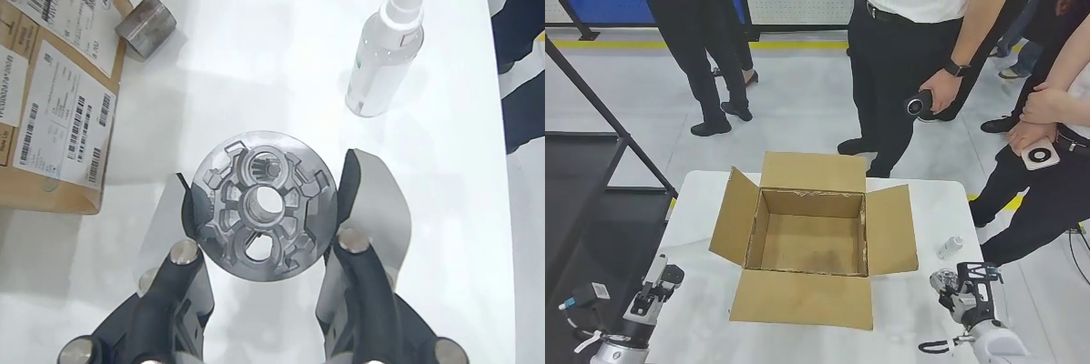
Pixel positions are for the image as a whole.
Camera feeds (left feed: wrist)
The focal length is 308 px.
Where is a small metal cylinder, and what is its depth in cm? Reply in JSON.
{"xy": [148, 24], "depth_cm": 28.8}
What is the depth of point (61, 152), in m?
0.24
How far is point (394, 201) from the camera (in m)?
0.10
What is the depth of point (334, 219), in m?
0.11
